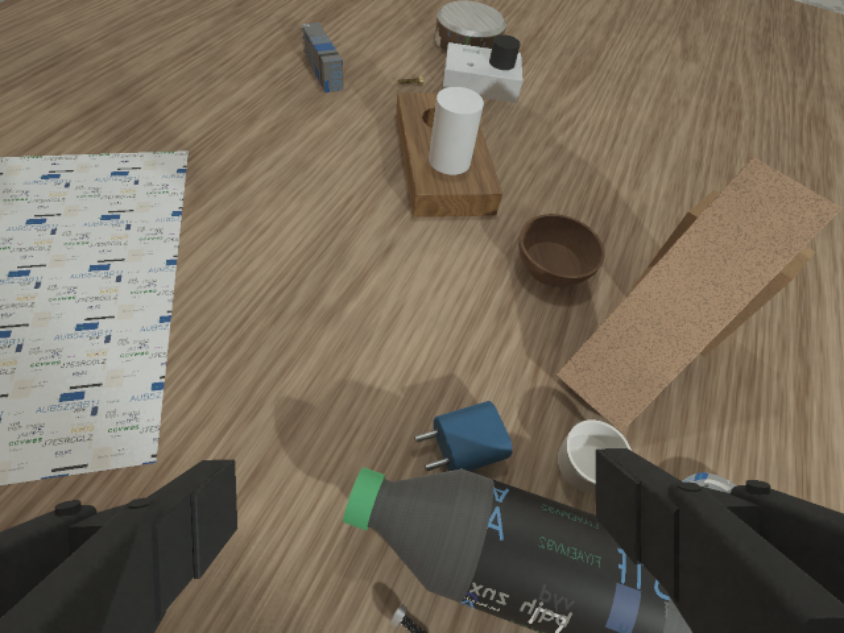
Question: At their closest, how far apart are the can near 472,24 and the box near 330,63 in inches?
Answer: 5.6

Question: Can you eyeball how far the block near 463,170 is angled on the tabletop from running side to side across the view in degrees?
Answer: 82

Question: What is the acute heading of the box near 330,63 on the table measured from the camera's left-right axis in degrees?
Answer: 66

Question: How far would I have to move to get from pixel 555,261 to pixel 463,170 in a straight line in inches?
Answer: 4.5

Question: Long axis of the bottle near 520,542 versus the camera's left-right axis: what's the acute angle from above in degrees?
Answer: 17

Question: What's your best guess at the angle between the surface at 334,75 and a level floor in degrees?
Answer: 90

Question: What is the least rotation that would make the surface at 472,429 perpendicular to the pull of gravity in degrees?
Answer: 0

